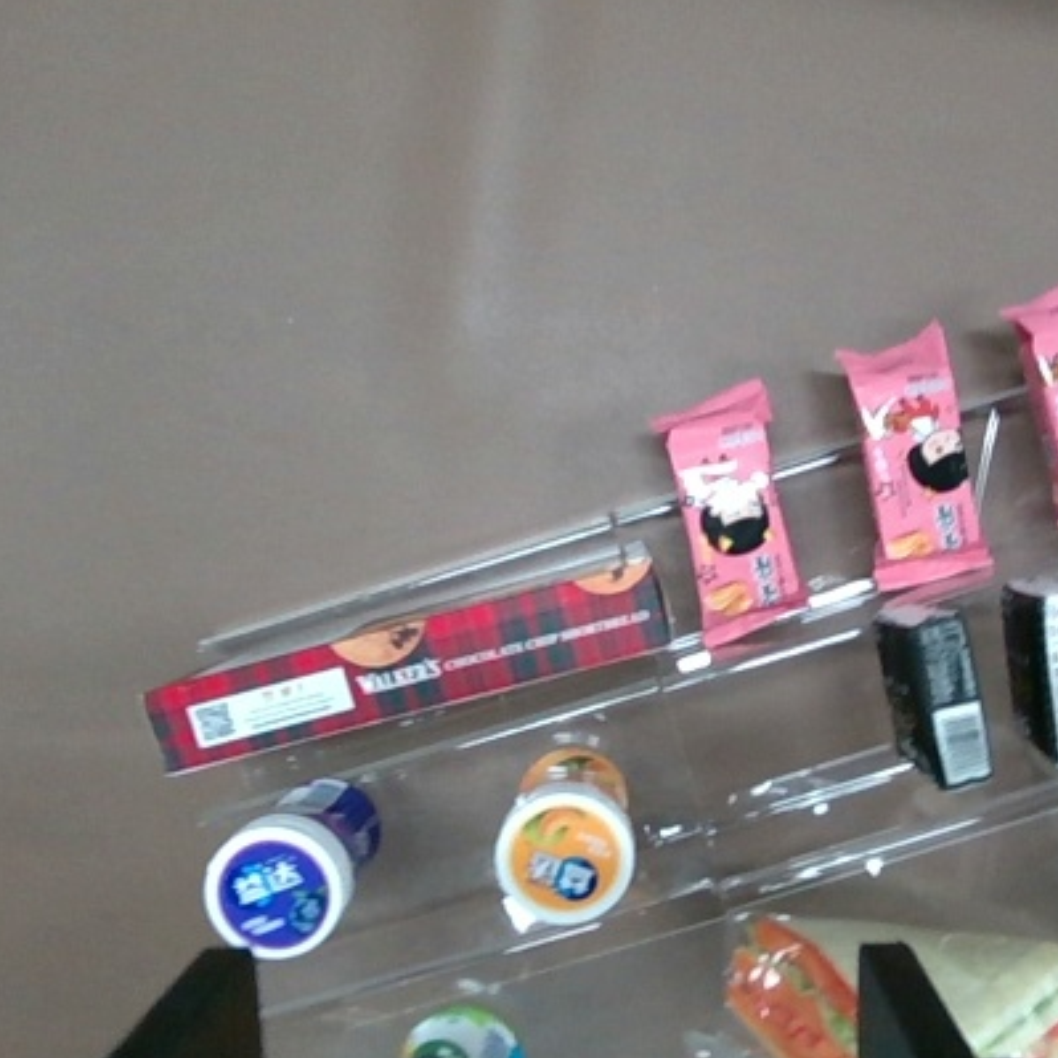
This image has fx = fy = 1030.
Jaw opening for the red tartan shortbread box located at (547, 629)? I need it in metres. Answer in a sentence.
The estimated width of the red tartan shortbread box located at (547, 629) is 0.040 metres.
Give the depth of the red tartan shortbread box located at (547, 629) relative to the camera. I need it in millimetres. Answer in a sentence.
Relative to the camera, the red tartan shortbread box located at (547, 629) sits at a depth of 455 millimetres.
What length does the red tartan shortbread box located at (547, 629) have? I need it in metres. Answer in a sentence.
The span of the red tartan shortbread box located at (547, 629) along its longest direction is 0.234 metres.
